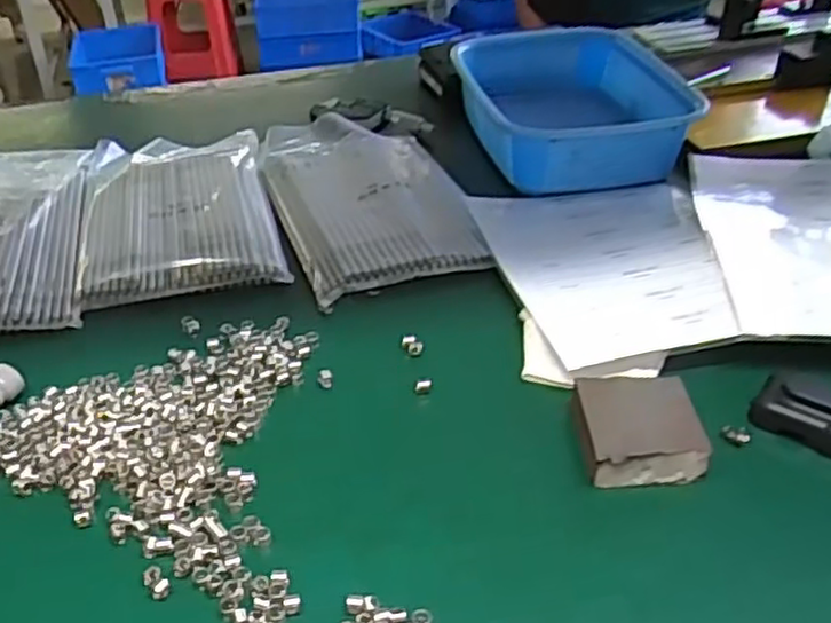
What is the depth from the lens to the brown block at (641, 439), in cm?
51.3
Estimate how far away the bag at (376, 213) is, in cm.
80.0
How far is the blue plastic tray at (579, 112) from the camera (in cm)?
87.6
